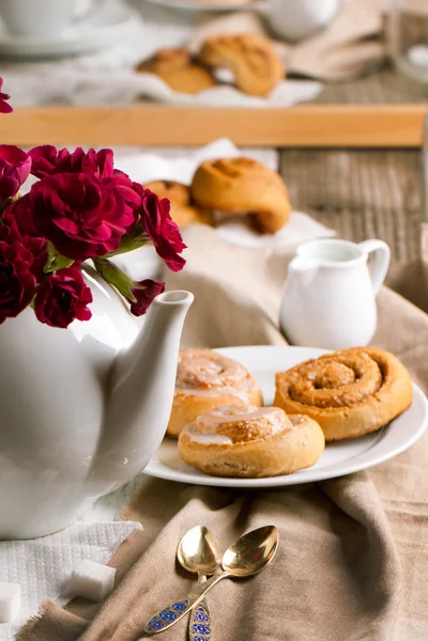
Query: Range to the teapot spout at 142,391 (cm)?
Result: 80.3cm.
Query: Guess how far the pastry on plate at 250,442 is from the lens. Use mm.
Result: 878mm.
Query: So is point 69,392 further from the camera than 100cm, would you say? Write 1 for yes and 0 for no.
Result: 0
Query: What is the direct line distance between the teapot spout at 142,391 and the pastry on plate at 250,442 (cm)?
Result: 9.9cm.
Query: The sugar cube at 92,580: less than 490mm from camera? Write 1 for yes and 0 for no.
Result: 0
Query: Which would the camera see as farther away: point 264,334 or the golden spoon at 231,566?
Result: Point 264,334.
